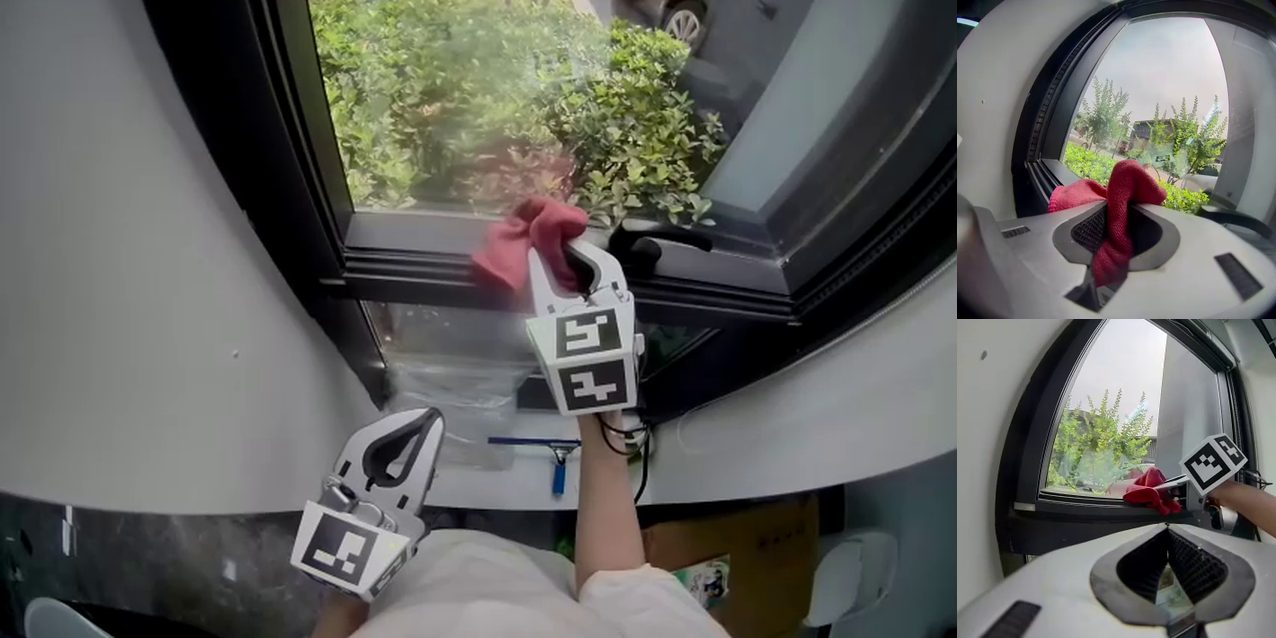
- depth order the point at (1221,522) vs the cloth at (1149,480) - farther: The cloth at (1149,480)
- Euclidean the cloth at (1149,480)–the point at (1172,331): 687 millimeters
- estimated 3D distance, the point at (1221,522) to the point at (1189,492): 86 millimeters
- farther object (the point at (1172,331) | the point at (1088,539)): The point at (1172,331)
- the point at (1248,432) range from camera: 390 millimeters
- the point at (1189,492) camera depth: 190 millimeters
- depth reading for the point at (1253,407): 371 millimeters
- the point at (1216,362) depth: 422 millimeters
